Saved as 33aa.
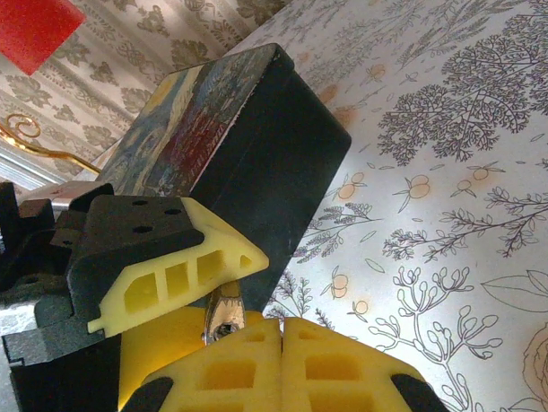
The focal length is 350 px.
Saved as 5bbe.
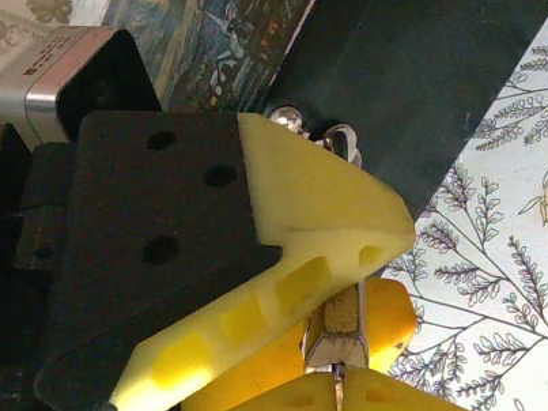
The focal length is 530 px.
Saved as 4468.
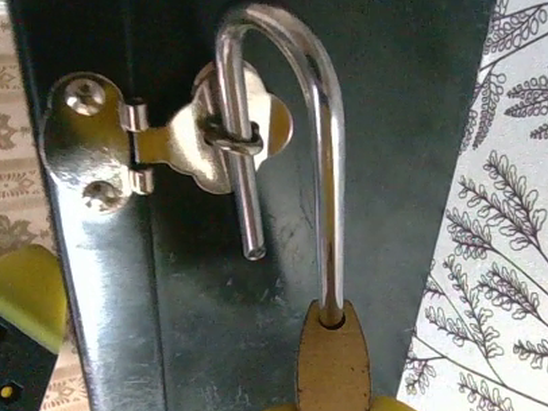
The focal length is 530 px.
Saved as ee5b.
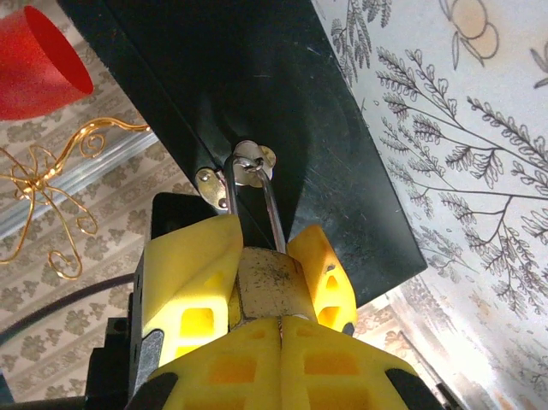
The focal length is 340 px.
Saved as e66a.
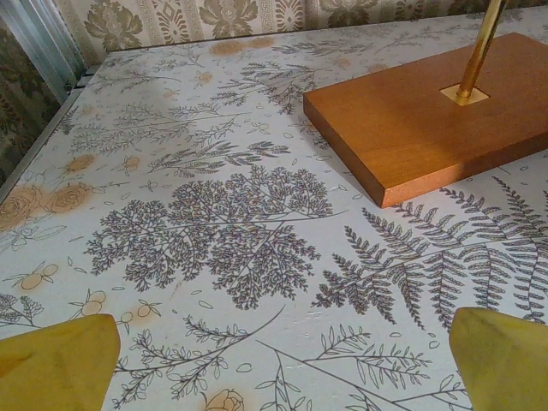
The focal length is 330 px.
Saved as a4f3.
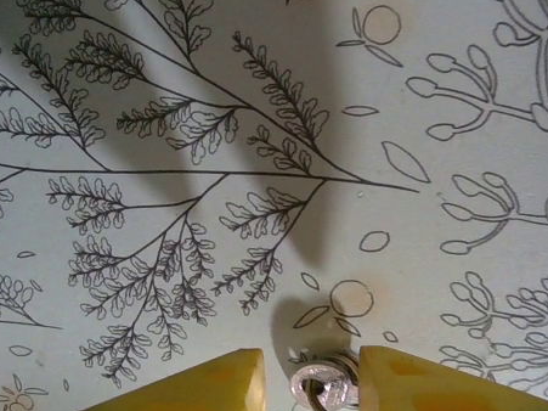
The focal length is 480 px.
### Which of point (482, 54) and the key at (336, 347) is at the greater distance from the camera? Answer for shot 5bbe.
The more distant is point (482, 54).

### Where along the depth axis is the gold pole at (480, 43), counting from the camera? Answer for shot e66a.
Somewhere near 0.218 m.

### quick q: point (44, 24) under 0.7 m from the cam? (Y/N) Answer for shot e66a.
Y

